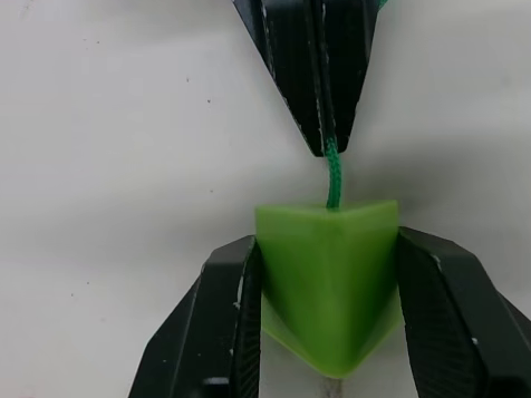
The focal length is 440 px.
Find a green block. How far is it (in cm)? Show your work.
Location: (331, 301)
Opposite edges: (326, 209), (333, 377)
Apparent size = √((333 - 326)² + (377 - 209)²) = 168 px
True size ≈ 3.3 cm
Depth = focal length × true size / apparent size = 440 × 3.3 / 168 = 8.6 cm
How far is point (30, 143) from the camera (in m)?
0.112
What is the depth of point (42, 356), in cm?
10.6
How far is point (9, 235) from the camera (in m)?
0.110
